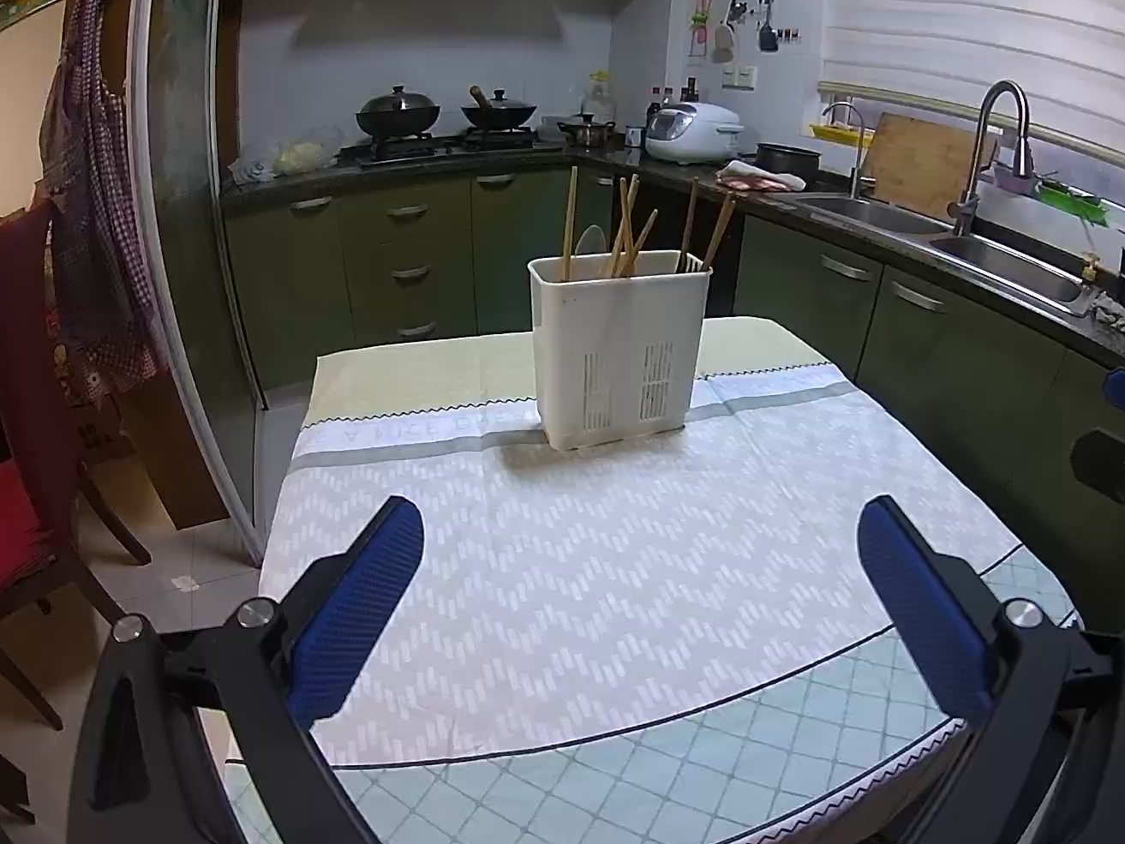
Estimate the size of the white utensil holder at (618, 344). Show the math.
True size ≈ 13.9 cm
Opposite edges: (534, 354), (698, 344)
Size in the image = sqrt((698 - 534)^2 + (354 - 344)^2) = 164 px
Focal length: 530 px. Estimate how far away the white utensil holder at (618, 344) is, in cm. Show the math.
Depth = focal length * true size / size in the image = 530 * 13.9 / 164 = 44.9 cm
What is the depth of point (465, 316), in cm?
189.3
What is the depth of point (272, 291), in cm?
141.9
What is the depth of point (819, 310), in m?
1.114
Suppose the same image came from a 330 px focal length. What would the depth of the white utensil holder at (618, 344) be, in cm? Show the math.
Depth = focal length * true size / size in the image = 330 * 13.9 / 164 = 28.0 cm
